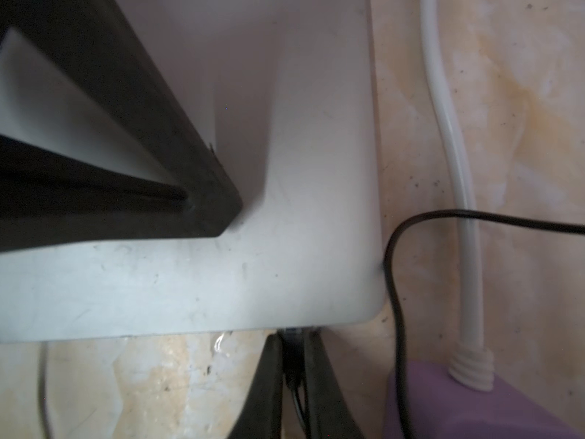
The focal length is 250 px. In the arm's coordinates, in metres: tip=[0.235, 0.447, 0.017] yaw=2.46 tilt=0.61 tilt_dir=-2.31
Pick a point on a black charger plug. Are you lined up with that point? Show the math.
Black charger plug: at (293, 358)
Where the gripper would land if lowered vertically: (292, 356)
Offset right in the image ≈ 0.000 m
Offset up in the image ≈ 0.000 m
Image right, in the arm's axes = (cos(yaw), sin(yaw)) = (cos(2.46), sin(2.46)) = (-0.777, 0.630)
Image up, in the arm's axes = (-sin(yaw), cos(yaw)) = (-0.630, -0.777)
Move = offset right · image right + offset up · image up = 0.000 · (-0.777, 0.630) + 0.000 · (-0.630, -0.777) = (0.000, 0.000) m
Goal = tip + move = (0.235, 0.447) + (0.000, 0.000) = (0.235, 0.447) m
Length of the move = √(0.000² + 0.000²) = 0.000 m
Lined up (within 0.02 m)? 0.000 < 0.02, so yes
